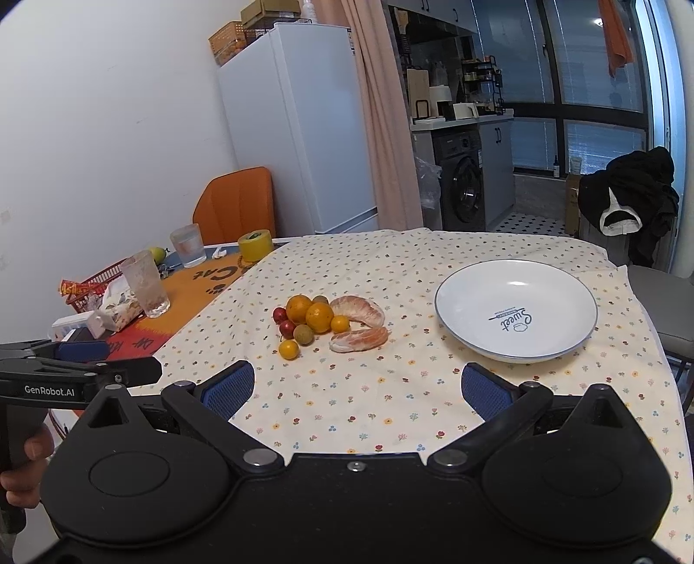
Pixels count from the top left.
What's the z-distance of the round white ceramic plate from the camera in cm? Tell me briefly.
About 38.2 cm.
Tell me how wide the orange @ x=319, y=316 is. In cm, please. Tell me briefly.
That'd be about 3.6 cm.
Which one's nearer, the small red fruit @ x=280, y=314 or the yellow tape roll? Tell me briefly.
The small red fruit sits closer.
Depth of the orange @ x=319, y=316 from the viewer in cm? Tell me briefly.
Estimated at 42.2 cm.
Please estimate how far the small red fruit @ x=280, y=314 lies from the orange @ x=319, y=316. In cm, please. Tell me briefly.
I get 7.2 cm.
